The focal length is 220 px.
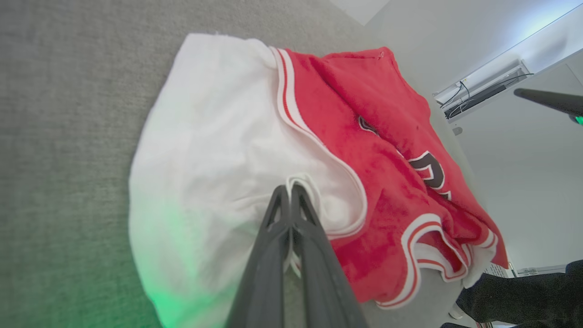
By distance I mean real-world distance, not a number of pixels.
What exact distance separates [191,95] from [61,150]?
0.197 feet

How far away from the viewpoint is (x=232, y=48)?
5.99 inches

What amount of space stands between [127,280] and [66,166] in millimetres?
51

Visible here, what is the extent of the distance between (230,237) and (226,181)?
0.028 metres

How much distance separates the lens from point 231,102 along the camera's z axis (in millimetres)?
136

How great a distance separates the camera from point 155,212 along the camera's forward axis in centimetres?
9.3

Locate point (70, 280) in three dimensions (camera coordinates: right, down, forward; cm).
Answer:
(-7.8, 4.4, 7.6)

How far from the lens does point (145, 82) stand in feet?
0.381

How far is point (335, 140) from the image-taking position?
0.178 m

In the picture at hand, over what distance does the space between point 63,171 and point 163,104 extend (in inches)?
1.94

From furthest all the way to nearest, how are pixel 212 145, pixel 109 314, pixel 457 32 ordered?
pixel 457 32
pixel 212 145
pixel 109 314

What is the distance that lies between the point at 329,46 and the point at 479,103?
149.0 centimetres

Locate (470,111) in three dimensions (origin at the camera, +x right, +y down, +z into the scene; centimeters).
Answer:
(107.8, -27.5, 131.3)

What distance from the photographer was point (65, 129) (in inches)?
3.53

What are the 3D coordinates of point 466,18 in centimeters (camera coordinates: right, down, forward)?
(55.4, -43.6, 68.0)

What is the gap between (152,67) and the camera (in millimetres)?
121

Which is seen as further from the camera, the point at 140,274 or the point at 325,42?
the point at 325,42

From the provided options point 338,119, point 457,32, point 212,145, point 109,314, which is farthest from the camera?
point 457,32

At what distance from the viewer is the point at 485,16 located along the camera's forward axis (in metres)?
0.687

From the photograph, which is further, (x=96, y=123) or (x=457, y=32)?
(x=457, y=32)

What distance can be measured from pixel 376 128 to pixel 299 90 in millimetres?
82

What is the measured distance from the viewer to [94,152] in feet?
0.304
